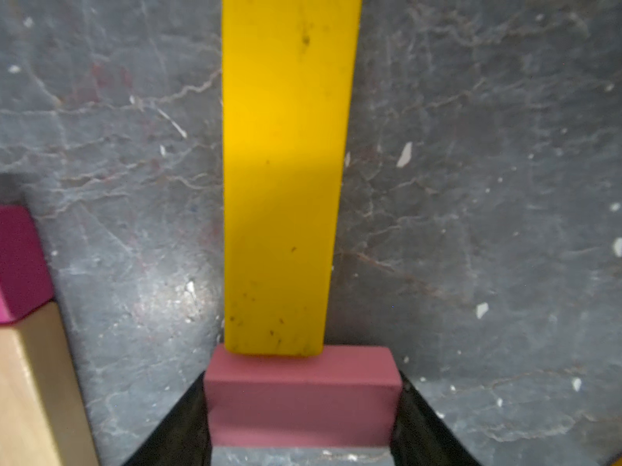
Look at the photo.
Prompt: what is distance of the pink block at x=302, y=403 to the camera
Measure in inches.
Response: 3.1in

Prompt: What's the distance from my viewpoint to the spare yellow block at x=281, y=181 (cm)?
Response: 6.5cm

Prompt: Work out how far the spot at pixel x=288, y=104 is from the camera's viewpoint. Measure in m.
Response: 0.061m

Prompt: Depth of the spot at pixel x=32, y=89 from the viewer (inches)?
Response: 2.7in

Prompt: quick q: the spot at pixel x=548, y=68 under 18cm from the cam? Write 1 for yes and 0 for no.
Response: 1

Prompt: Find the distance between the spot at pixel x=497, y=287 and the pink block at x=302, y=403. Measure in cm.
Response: 7.7cm

